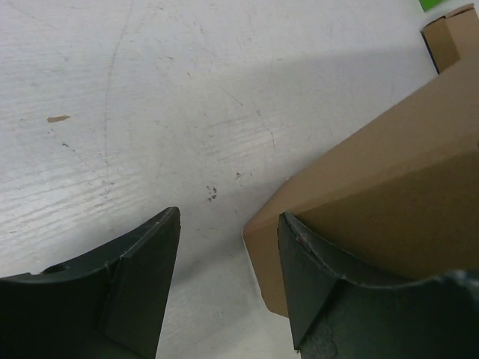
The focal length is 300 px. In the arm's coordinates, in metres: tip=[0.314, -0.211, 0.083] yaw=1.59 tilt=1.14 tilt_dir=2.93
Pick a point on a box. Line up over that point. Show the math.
Box: at (391, 194)
Spot straight below the gripper: (189, 223)
Error right in the picture ≈ 0.028 m
Error up in the picture ≈ 0.003 m
Picture right, in the arm's axes = (cos(yaw), sin(yaw)) = (cos(1.59), sin(1.59)) = (-0.019, 1.000)
Picture up, in the arm's axes = (-sin(yaw), cos(yaw)) = (-1.000, -0.019)
Move = error right * picture right + error up * picture up = 0.028 * (-0.019, 1.000) + 0.003 * (-1.000, -0.019) = (-0.004, 0.028) m
Target = tip + move = (0.314, -0.211) + (-0.004, 0.028) = (0.310, -0.183) m
Distance to move = sqrt((-0.004)^2 + 0.028^2) = 0.028 m
Lined up already (within 0.02 m)? 0.028 >= 0.02, so no
